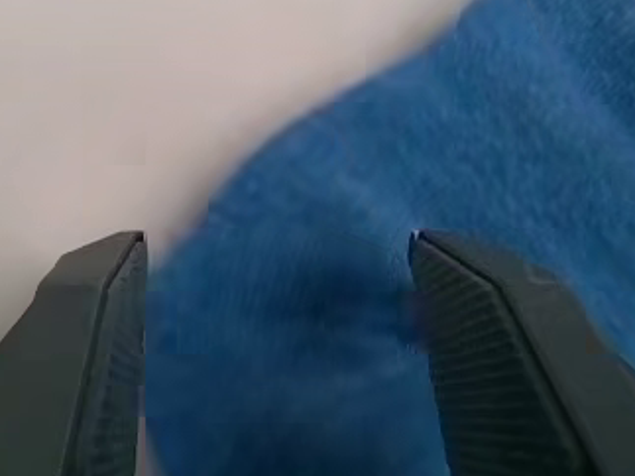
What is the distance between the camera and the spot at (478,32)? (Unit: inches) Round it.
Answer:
6 inches
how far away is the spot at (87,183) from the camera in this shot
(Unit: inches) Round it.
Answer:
5 inches
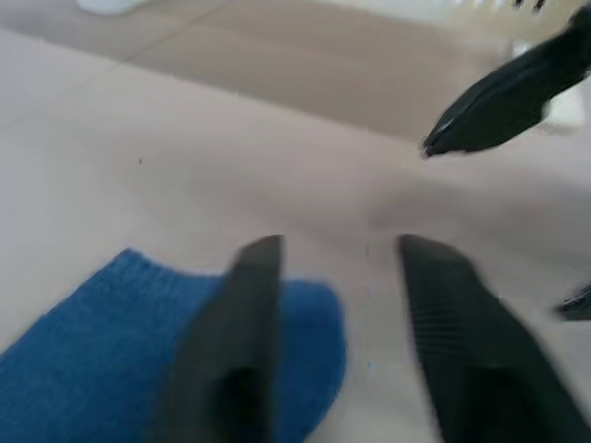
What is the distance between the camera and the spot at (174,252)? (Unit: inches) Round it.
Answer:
6 inches
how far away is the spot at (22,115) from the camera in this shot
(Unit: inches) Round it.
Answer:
9 inches
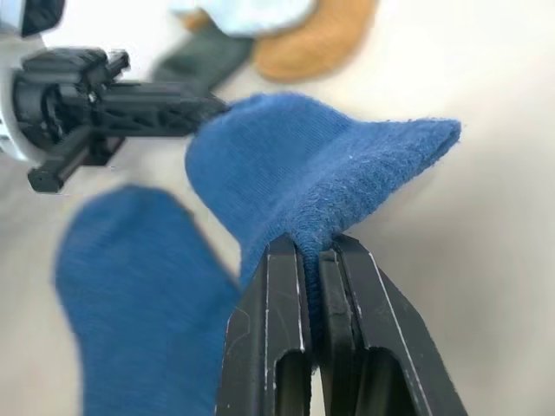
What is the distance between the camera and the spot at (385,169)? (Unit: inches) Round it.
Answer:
4 inches
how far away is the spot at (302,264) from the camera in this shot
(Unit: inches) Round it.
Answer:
3 inches
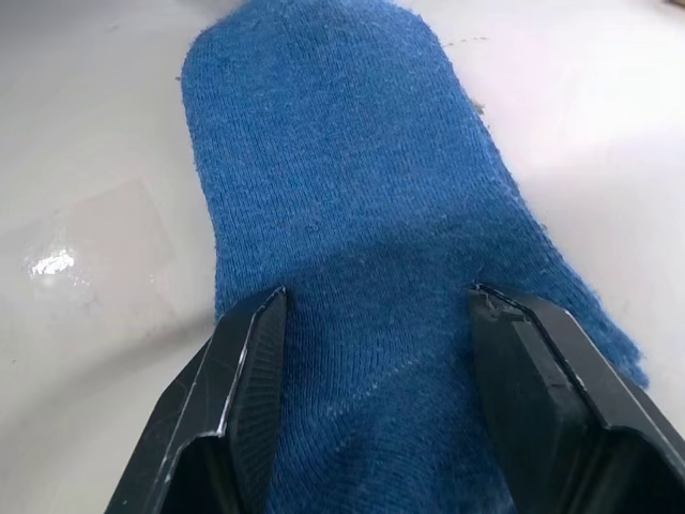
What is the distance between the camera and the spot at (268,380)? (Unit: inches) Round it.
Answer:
3 inches
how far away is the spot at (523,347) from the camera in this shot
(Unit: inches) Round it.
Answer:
3 inches
